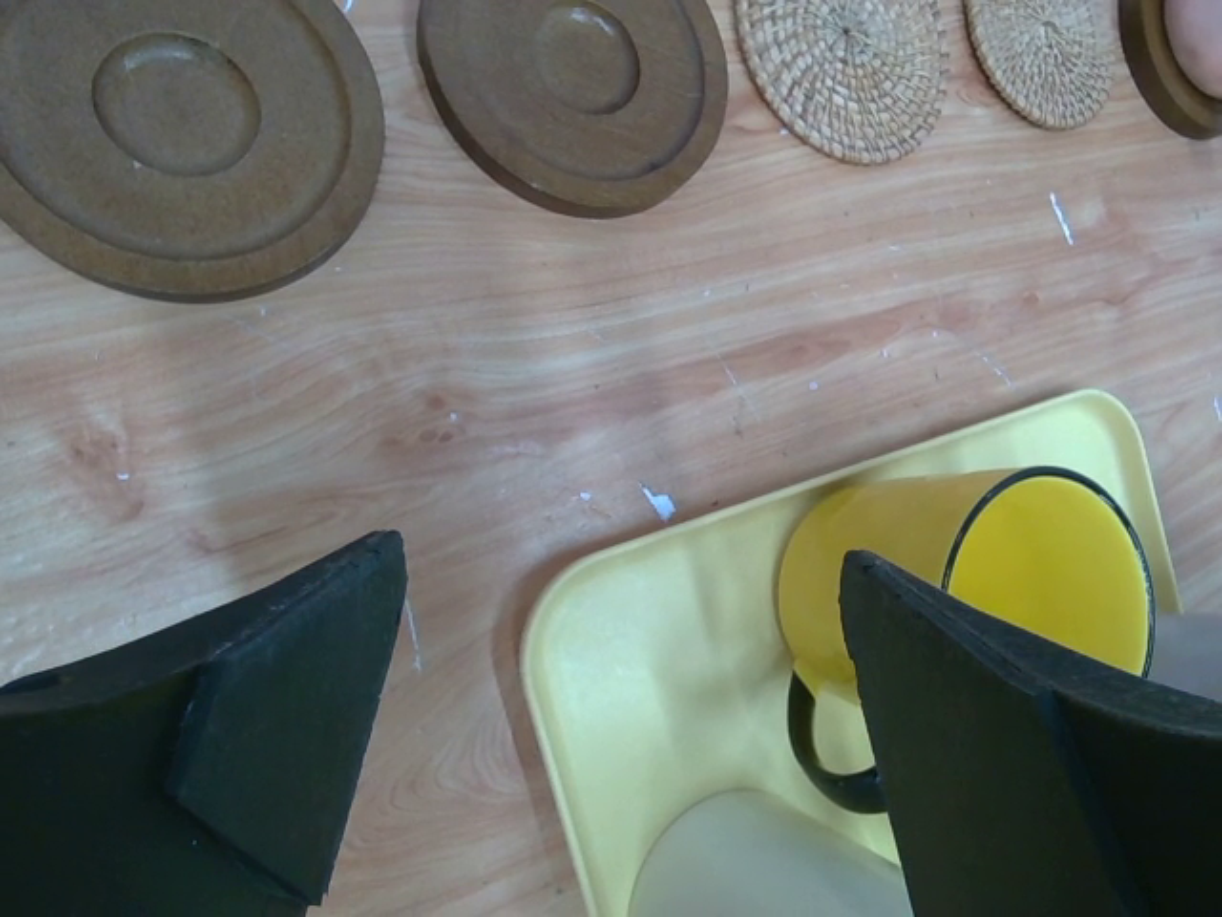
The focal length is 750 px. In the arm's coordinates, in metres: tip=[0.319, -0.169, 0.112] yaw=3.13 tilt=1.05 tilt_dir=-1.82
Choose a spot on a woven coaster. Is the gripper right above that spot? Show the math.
Woven coaster: at (850, 71)
Spot straight below the gripper: (506, 556)
Offset right in the picture ≈ 0.130 m
Offset up in the picture ≈ 0.200 m
Picture right, in the arm's axes = (cos(yaw), sin(yaw)) = (cos(3.13), sin(3.13)) = (-1.000, 0.012)
Picture up, in the arm's axes = (-sin(yaw), cos(yaw)) = (-0.012, -1.000)
Move = offset right · picture right + offset up · picture up = 0.130 · (-1.000, 0.012) + 0.200 · (-0.012, -1.000) = (-0.132, -0.198) m
Goal = tip + move = (0.319, -0.169) + (-0.132, -0.198) = (0.187, -0.367) m
Distance to move = √((-0.132)² + (-0.198)²) = 0.238 m
Lined up (within 0.02 m)? 0.238 ≥ 0.02, so no
